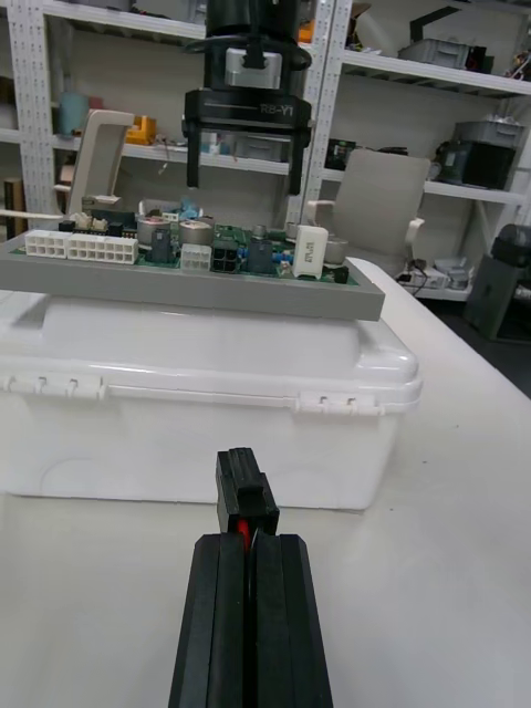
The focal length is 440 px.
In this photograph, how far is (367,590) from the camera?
229 millimetres

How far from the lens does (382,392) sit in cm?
23.9

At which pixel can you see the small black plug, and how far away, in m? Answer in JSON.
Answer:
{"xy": [246, 493], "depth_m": 0.110}

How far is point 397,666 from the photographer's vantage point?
0.640ft

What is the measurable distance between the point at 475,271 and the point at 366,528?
3161mm

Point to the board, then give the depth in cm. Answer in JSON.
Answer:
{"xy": [187, 249], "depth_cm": 21.1}

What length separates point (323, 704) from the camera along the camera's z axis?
0.229 ft

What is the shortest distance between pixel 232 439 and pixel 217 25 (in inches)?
13.91

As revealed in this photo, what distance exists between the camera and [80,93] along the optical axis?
2.388 m

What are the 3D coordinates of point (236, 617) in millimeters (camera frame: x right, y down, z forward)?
(-5, 52, 83)

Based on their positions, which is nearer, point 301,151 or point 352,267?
point 352,267

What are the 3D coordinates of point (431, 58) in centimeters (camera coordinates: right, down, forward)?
(93.0, -161.2, 234.4)

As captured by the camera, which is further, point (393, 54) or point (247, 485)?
point (393, 54)

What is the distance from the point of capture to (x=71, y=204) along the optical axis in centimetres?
125.2

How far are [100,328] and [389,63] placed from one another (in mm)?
2707

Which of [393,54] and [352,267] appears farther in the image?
[393,54]

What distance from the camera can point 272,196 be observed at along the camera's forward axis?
2.665 meters

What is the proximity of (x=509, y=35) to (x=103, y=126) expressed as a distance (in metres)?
2.651

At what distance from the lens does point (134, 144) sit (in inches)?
90.44
